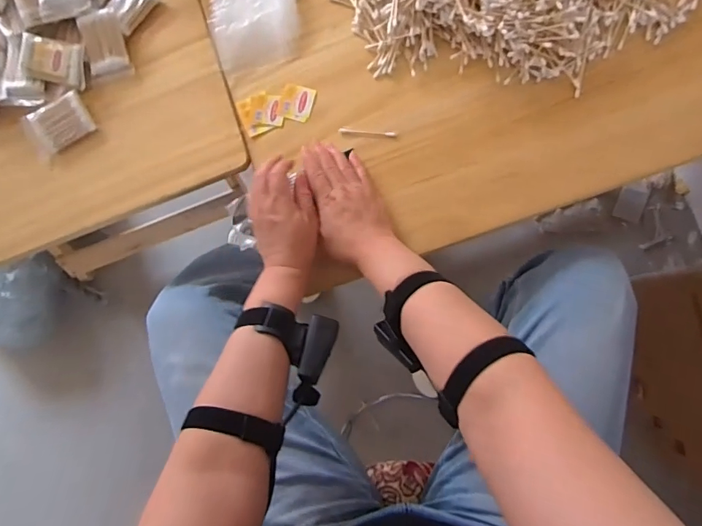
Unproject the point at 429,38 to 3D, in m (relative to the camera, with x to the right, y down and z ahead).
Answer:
(0.099, -0.284, 0.572)

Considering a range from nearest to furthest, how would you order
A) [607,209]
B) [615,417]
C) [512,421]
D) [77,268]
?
[512,421] < [615,417] < [607,209] < [77,268]

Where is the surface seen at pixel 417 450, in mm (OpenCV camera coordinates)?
(147, 414, 1003)

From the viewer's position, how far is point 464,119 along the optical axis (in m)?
0.567

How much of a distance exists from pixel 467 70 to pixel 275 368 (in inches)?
16.80

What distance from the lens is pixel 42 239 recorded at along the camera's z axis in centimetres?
64.5

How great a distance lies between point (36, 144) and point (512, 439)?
2.313ft

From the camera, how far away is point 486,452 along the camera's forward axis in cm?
34.3

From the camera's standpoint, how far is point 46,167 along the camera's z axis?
25.42 inches

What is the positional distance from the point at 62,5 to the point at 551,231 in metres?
0.998

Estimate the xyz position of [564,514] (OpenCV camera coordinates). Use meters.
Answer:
(0.135, 0.159, 0.287)

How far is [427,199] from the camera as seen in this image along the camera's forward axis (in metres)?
0.560

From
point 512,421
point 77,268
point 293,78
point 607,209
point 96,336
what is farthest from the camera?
point 96,336

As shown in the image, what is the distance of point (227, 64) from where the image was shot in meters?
0.617

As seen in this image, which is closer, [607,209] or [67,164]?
[67,164]

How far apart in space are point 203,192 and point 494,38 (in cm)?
77.8

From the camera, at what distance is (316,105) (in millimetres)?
600

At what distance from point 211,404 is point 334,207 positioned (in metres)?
0.247

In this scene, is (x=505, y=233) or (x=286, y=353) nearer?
(x=286, y=353)

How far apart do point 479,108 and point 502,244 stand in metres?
0.580

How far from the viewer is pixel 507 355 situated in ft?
1.214

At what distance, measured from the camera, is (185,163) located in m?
0.625

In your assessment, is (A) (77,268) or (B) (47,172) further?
(A) (77,268)
